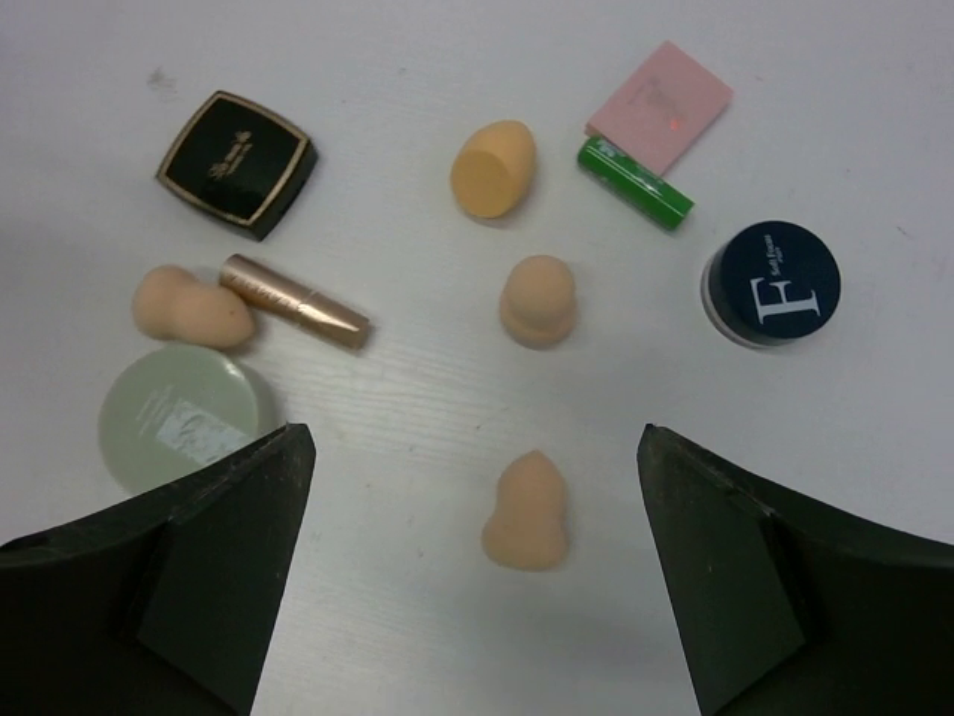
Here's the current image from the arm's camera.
Of the pale green disc and the peach sponge, the object farther from the gripper's fingertips is the pale green disc.
When the rose-gold lipstick and the dark round compact at (771, 282) are compared, the object farther from the robot's fingertips is the dark round compact.
The way the rose-gold lipstick must go, vertically in the frame, to land at the black square compact at (236, 161) is up.
Best lateral move for the gripper to clear the black square compact at (236, 161): right.
